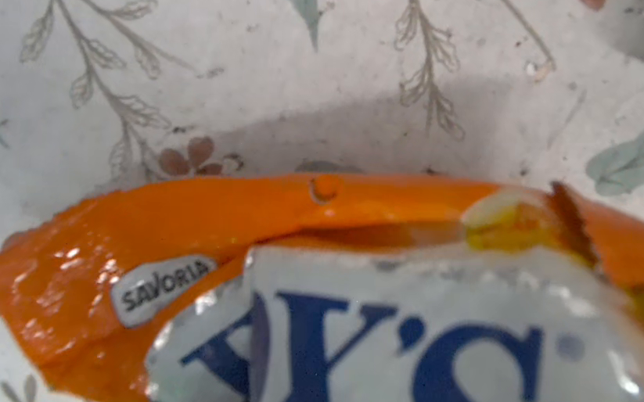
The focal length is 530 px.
Give the 3D distance separating the surface at (376, 149) and the surface at (12, 38). (in centimetres)
roughly 8.1 cm
distance from the surface at (436, 152) to the surface at (248, 41), in centimetres?
Best guess: 4.6 cm.
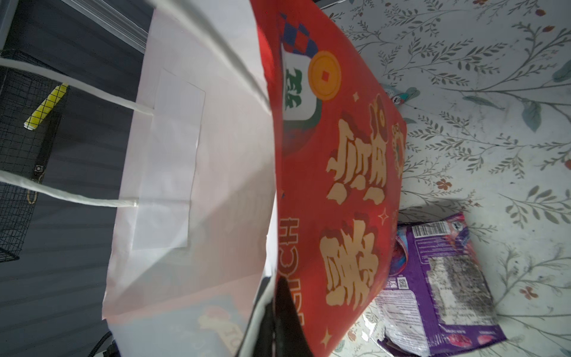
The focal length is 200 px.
Give the 3D distance separating the surface at (254, 306) and the purple packet @ (442, 278). (in centimetres)
roughly 24.3 cm
distance from the surface at (511, 186) to the surface at (471, 216), in centimetres?
Best guess: 5.0 cm.
